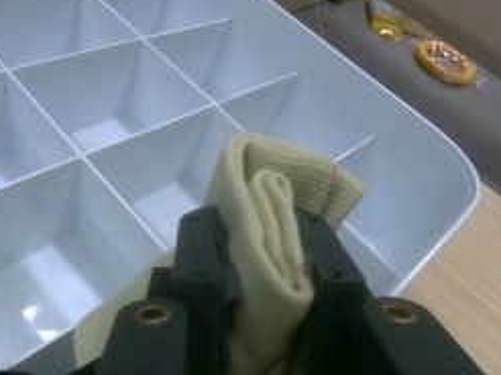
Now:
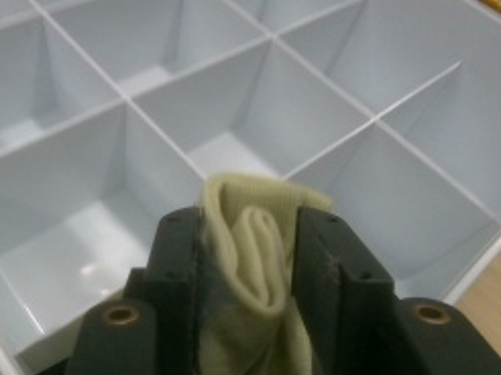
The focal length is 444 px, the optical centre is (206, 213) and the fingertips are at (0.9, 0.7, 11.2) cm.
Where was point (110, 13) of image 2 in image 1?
[70, 73]
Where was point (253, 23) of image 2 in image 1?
[200, 92]
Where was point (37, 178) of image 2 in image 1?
out of view
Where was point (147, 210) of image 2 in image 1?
[95, 255]
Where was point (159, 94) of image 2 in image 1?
[112, 152]
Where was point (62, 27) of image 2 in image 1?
[24, 86]
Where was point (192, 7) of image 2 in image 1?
[145, 72]
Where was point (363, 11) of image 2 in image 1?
[296, 86]
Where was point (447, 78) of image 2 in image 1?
[363, 149]
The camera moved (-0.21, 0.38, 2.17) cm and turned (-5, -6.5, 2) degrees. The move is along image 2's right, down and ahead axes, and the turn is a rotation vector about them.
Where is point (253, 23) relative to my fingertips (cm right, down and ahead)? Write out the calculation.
In image 1: (200, 92)
Lens distortion: small
Corrected for the turn = (200, 92) rotated by (5, 6.5, -2) degrees = (246, 48)
Parallax in y = 48 − 23 = 25 px
Pixels from centre = 48 − 213 = -165 px
Depth = (focal length × move down − pixels from centre × move ahead) ÷ parallax = (444 × 0.38 − (-165) × 2.17) ÷ 25 = (168.72 − (-358.05)) ÷ 25 = 526.77 ÷ 25 = 21.1 cm
Right of the camera = (x − centre x) × depth ÷ focal length = (253 − 206) × 21.1 ÷ 444 = 2.2 cm
Down from the camera = (y − centre y) × depth ÷ focal length = (23 − 213) × 21.1 ÷ 444 = -9.0 cm
Offset = (right, down, depth) − fingertips = (2.2, -9.0, 21.1) − (0.9, 0.7, 11.2) = (1.3, -9.7, 9.9) cm
Between the fingers? no
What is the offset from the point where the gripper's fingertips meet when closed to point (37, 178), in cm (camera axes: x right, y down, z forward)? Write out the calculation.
In image 1: out of view, so can't triangulate
Depth by eye ≈ 16.2 cm
Right of the camera = (x − centre x) × depth ÷ focal length = (37 − 206) × 16.2 ÷ 444 = -6.2 cm
Down from the camera = (y − centre y) × depth ÷ focal length = (178 − 213) × 16.2 ÷ 444 = -1.3 cm
Offset = (right, down, depth) − fingertips = (-6.2, -1.3, 16.2) − (0.9, 0.7, 11.2) = (-7.1, -2.0, 5.0) cm
Between the fingers? no
